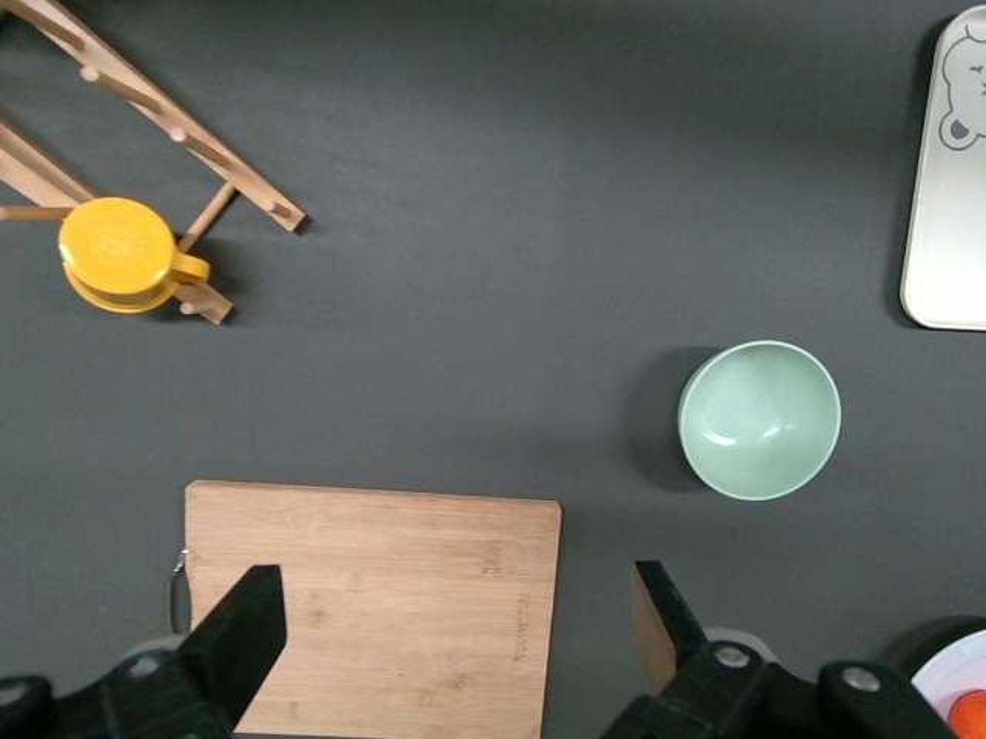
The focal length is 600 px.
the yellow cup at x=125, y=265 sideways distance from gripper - Left: 24.5 centimetres
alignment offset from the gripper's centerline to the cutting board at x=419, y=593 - Left: 6.1 centimetres and down: 16.8 centimetres
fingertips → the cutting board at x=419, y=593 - 40.5 centimetres
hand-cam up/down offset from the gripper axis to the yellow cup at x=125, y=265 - Up: 11.6 centimetres
